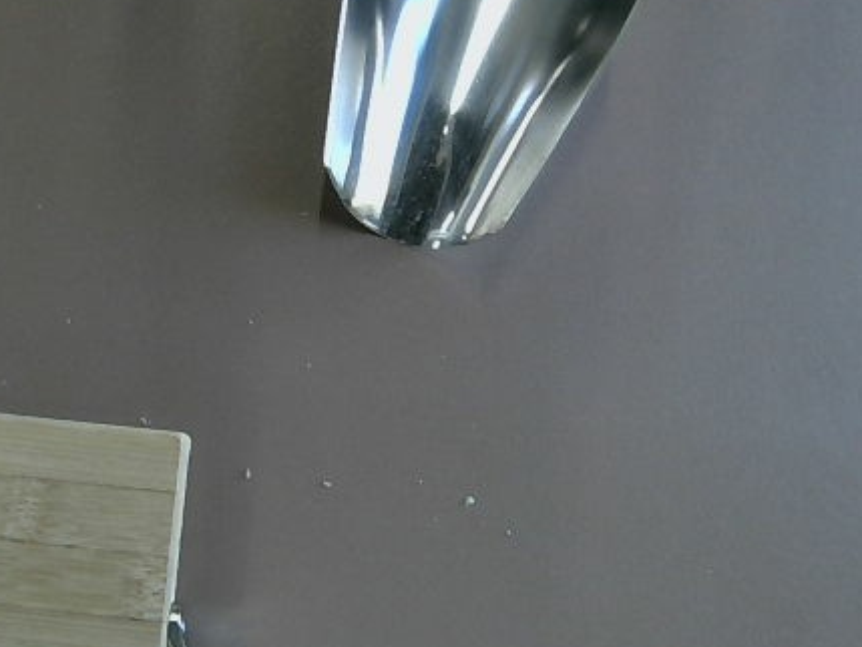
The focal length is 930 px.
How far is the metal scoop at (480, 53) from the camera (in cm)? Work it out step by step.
Real size ≈ 9.0 cm
Endpoints: (340, 35), (597, 68)
Size in the image = sqrt((597 - 340)^2 + (68 - 35)^2) = 259 px
Depth = focal length * real size / size in the image = 930 * 9.0 / 259 = 32.3 cm
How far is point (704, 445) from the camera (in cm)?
33.6
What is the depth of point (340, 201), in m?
0.343
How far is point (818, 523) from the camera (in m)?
0.334
